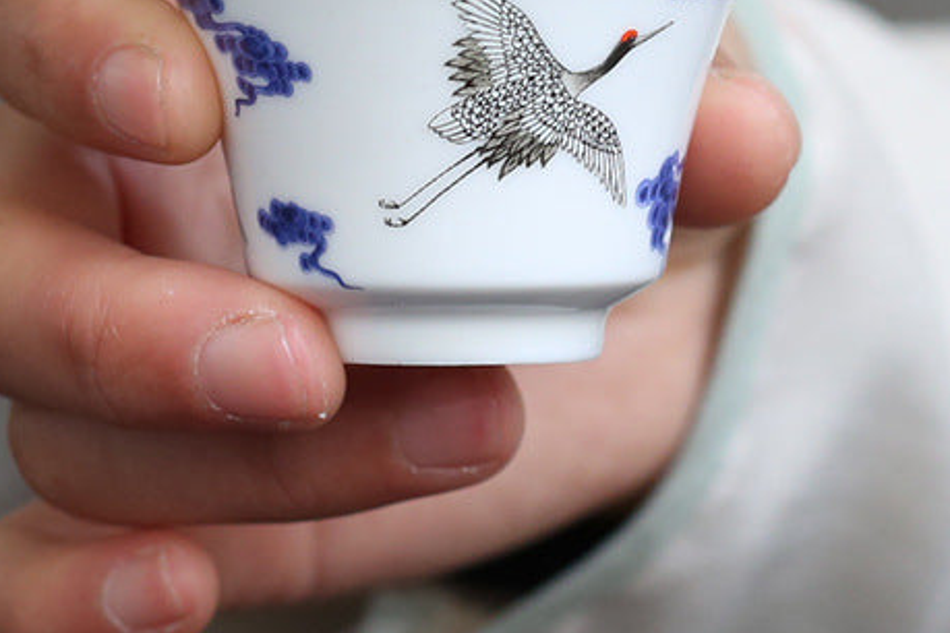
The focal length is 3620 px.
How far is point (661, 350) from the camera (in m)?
0.539
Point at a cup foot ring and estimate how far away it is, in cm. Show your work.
Position in the image: (466, 334)
Edges: (334, 334), (603, 334)
Span in the image = 603 - 334 = 269 px
Actual span ~ 3.1 cm
Depth = focal length * actual span / span in the image = 3620 * 3.1 / 269 = 41.7 cm
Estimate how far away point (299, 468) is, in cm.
44.7
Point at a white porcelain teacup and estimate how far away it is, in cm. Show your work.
Position in the image: (458, 125)
Edges: (226, 121), (690, 129)
Span in the image = sqrt((690 - 226)**2 + (129 - 121)**2) = 464 px
Actual span ~ 5.3 cm
Depth = focal length * actual span / span in the image = 3620 * 5.3 / 464 = 41.3 cm
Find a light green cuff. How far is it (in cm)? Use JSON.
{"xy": [611, 561], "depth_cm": 54.2}
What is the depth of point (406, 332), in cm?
41.5
